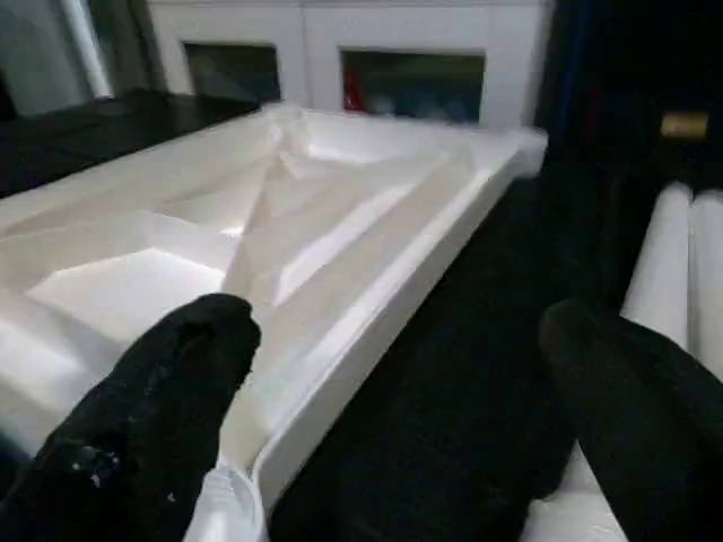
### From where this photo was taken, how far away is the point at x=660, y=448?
About 6.4 cm.

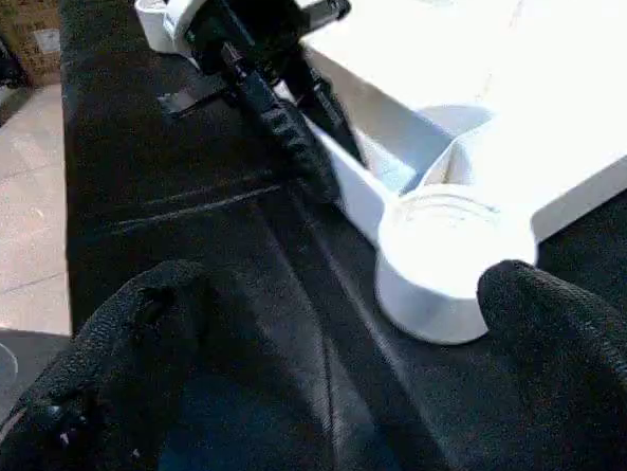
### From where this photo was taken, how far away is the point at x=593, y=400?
About 6.1 cm.

